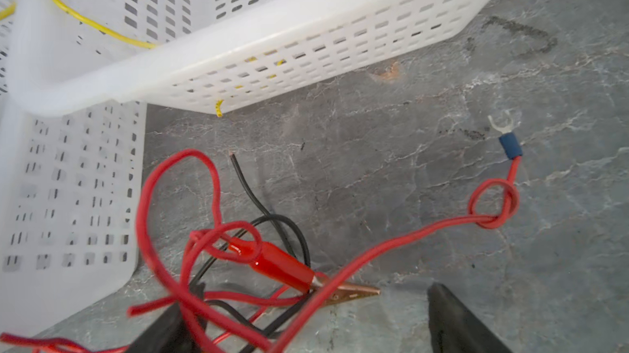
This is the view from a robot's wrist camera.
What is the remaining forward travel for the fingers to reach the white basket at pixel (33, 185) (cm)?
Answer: The white basket at pixel (33, 185) is 4.8 centimetres ahead.
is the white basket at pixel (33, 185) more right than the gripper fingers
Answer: nope
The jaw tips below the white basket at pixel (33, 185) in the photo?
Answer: Yep.
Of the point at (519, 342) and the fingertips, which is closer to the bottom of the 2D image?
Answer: The point at (519, 342) is closer to the bottom edge than the fingertips.
